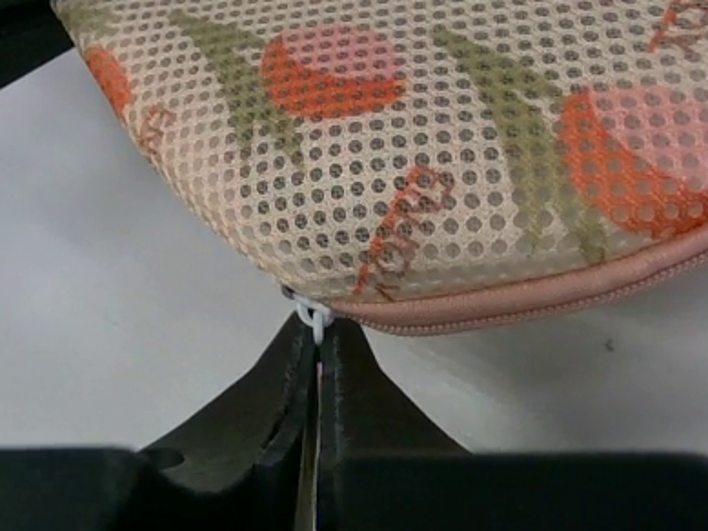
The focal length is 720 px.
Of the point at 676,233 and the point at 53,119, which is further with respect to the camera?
the point at 53,119

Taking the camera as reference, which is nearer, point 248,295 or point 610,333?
point 610,333

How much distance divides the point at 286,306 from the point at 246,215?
104 mm

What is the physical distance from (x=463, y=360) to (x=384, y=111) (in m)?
0.090

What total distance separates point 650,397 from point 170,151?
119 mm

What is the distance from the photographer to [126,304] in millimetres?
264

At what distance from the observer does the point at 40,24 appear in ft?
0.526

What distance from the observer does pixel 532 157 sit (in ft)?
0.380

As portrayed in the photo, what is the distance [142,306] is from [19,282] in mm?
78

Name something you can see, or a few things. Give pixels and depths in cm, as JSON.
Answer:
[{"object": "pink zip edging", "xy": [637, 279], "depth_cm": 11.7}]

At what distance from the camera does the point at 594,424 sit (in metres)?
0.171

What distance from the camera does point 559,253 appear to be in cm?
11.3

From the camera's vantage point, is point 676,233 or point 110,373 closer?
point 676,233

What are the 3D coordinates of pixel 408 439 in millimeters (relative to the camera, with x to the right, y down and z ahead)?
(6, 20, 83)

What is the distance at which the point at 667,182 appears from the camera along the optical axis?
0.363 ft

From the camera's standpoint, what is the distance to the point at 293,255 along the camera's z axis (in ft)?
0.401

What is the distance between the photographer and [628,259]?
0.372ft

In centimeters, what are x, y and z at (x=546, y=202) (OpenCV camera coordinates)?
(3.0, -1.0, 11.4)
